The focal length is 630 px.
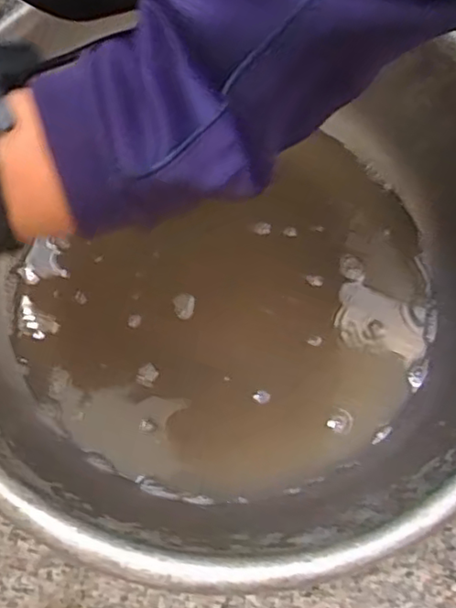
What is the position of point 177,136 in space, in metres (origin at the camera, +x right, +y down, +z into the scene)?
(-0.019, -0.062, 0.240)

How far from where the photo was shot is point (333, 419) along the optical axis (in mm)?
413

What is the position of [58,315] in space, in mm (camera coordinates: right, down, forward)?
(-116, 8, 428)

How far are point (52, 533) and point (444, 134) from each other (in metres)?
0.337

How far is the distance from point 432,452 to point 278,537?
99mm

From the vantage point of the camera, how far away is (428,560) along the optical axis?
1.378ft

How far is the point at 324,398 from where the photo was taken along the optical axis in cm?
41.7

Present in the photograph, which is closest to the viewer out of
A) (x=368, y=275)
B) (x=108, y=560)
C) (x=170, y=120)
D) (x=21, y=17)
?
(x=170, y=120)

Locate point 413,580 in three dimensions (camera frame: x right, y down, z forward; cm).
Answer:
(12.4, 18.5, 41.5)

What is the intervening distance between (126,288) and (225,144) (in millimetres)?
212

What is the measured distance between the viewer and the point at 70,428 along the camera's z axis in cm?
40.0

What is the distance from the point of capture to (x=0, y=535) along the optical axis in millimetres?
414

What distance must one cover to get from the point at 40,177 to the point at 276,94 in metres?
0.101

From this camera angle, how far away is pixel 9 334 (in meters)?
0.417

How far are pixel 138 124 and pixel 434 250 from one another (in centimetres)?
25.9

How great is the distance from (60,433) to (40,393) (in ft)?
0.101

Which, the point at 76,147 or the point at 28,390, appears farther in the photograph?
the point at 28,390

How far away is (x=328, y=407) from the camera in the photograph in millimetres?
415

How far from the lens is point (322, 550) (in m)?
0.297

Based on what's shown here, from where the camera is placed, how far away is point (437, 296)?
429 millimetres

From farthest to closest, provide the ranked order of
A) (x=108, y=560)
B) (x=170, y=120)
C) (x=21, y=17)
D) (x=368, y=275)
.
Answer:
(x=368, y=275), (x=21, y=17), (x=108, y=560), (x=170, y=120)

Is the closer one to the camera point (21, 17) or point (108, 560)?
point (108, 560)

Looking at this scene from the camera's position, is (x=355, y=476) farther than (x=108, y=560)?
Yes
